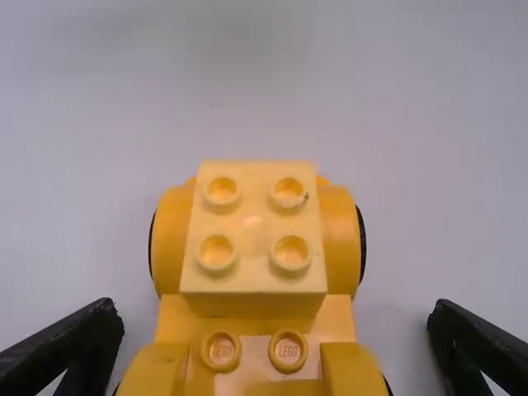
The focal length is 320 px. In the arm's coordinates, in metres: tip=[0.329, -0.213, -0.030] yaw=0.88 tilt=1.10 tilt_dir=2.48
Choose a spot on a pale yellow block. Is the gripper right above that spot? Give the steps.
Pale yellow block: at (244, 210)
Where the gripper would land: (272, 318)
Error right in the image ≈ -0.005 m
Error up in the image ≈ 0.015 m
Image right, in the arm's axes = (cos(yaw), sin(yaw)) = (cos(0.88), sin(0.88)) = (0.637, 0.771)
Image up, in the arm's axes = (-sin(yaw), cos(yaw)) = (-0.771, 0.637)
Move = error right × image right + error up × image up = -0.005 × (0.637, 0.771) + 0.015 × (-0.771, 0.637) = (-0.015, 0.006) m
Goal = tip + move = (0.329, -0.213) + (-0.015, 0.006) = (0.314, -0.207) m
Distance to move = √((-0.015)² + 0.006²) = 0.016 m
Lined up (within 0.02 m)? 0.016 < 0.02, so yes
